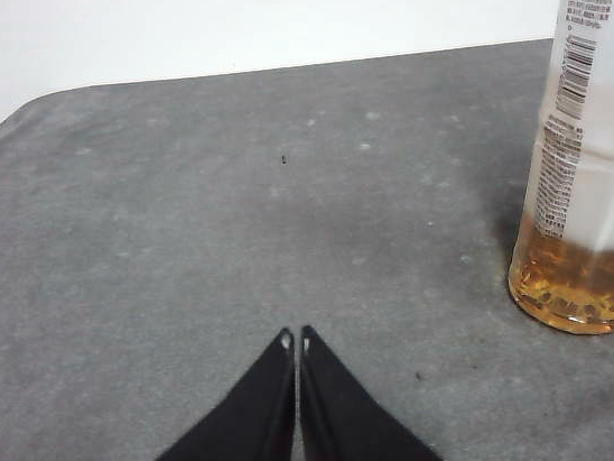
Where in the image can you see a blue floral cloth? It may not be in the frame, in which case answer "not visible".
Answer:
not visible
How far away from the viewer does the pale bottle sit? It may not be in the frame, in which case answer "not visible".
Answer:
21.2 centimetres
